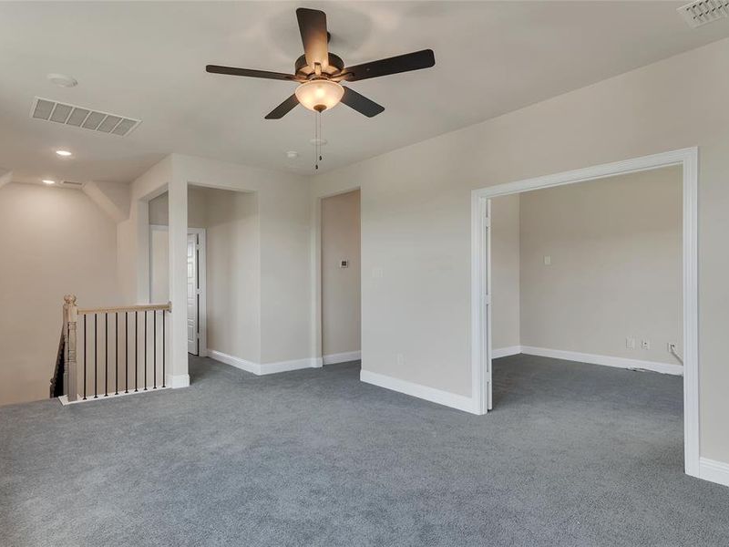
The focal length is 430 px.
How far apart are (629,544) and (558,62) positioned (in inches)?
112

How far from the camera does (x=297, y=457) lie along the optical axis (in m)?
3.10

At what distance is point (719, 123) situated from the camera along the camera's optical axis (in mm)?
2740

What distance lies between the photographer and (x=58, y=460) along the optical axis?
2992 millimetres

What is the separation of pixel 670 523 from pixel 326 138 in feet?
13.1

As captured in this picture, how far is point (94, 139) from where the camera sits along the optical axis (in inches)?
173

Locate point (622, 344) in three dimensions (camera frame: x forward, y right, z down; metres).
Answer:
(6.14, 3.58, 0.98)

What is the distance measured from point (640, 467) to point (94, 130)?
536cm

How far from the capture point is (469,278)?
4.16 metres

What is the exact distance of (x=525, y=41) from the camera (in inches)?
106

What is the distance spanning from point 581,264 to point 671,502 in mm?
4575

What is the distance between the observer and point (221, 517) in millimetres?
2317

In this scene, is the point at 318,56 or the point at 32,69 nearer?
the point at 318,56

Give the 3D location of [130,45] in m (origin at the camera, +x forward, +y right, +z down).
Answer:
(2.62, -1.44, -1.41)

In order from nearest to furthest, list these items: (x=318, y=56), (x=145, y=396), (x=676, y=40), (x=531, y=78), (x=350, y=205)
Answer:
(x=318, y=56), (x=676, y=40), (x=531, y=78), (x=145, y=396), (x=350, y=205)

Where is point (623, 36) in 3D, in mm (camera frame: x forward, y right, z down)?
(2651, 1552, -1418)

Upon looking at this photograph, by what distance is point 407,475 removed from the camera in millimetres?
2825

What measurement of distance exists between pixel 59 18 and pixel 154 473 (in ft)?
9.16

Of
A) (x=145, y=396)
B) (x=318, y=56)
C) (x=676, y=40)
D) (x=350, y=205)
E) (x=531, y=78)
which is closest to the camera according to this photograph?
(x=318, y=56)

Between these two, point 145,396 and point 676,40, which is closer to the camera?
point 676,40

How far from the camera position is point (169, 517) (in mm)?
2306

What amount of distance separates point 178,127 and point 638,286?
6069 mm

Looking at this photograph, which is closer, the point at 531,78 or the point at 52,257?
the point at 531,78
